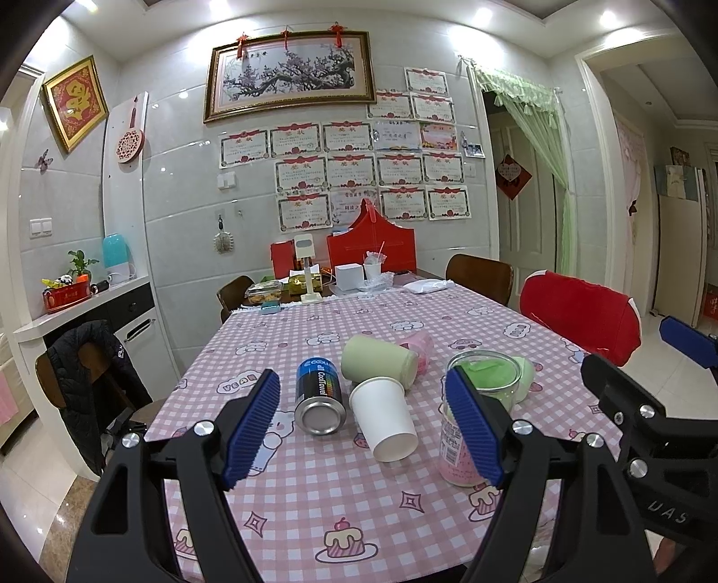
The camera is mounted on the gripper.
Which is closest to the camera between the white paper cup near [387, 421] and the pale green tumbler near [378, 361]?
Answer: the white paper cup
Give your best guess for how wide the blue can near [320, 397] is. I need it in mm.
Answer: 60mm
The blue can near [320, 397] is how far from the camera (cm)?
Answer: 32.2cm
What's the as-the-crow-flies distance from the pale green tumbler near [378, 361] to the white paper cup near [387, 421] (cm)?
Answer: 13.1cm
